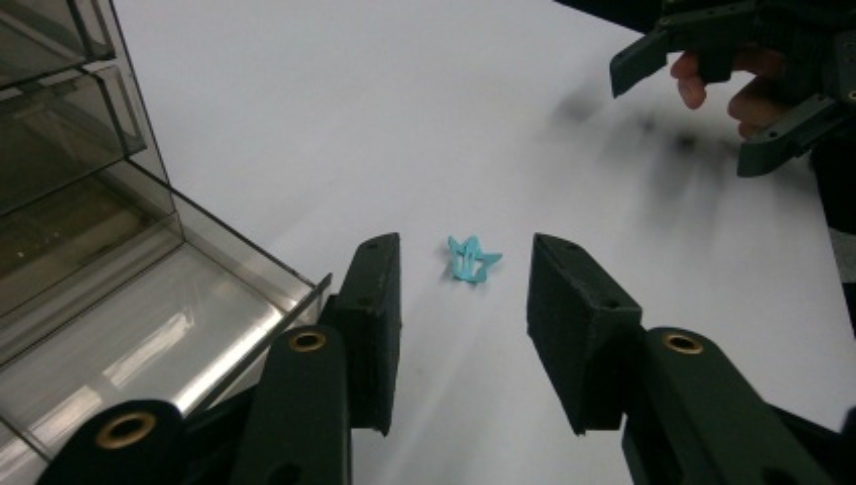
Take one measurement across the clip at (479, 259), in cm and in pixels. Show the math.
Actual size ≈ 2.2 cm
Endpoints: (451, 259), (499, 259)
Size in the image = 499 - 451 = 48 px
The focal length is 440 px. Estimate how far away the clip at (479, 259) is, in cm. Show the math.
Depth = focal length × actual size / size in the image = 440 × 2.2 / 48 = 20.2 cm
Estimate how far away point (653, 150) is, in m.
0.30
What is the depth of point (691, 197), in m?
0.27
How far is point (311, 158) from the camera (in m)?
0.22
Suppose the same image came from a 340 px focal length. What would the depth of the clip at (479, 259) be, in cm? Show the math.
Depth = focal length × actual size / size in the image = 340 × 2.2 / 48 = 15.6 cm
